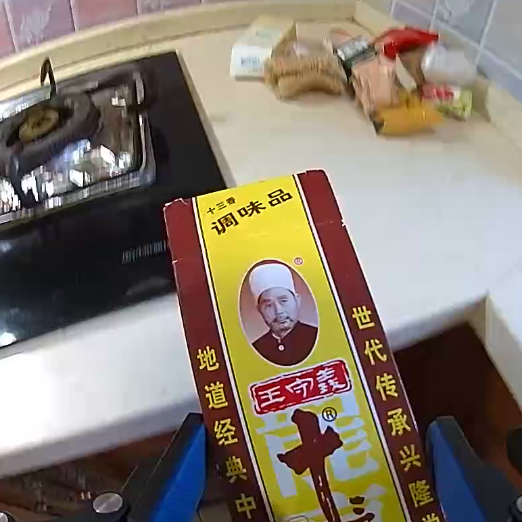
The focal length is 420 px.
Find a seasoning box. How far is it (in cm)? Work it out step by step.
Position in the image: (304, 398)
Endpoints: (207, 428), (396, 367)
Apparent size = √((396 - 207)² + (428 - 367)²) = 199 px
True size ≈ 5.7 cm
Distance = focal length · true size / apparent size = 420 · 5.7 / 199 = 12.0 cm
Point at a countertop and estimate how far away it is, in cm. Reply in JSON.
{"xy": [402, 209], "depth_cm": 36.3}
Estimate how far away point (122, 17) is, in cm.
47.7
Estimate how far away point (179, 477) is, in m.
0.086
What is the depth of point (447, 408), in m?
0.450
